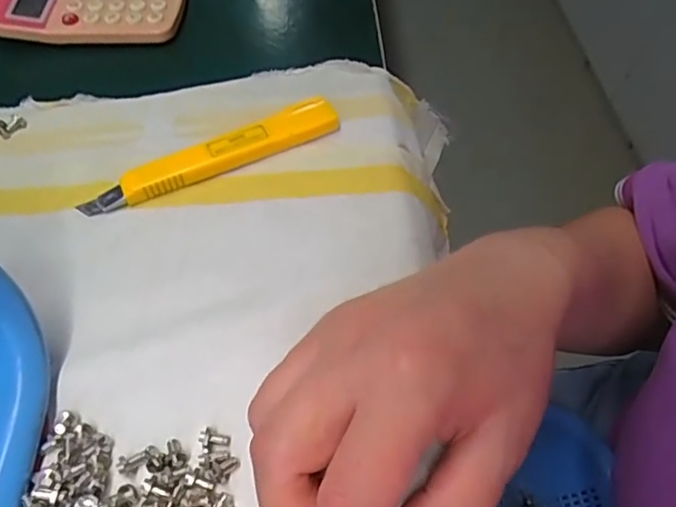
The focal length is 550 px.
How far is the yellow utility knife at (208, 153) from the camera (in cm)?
27.3
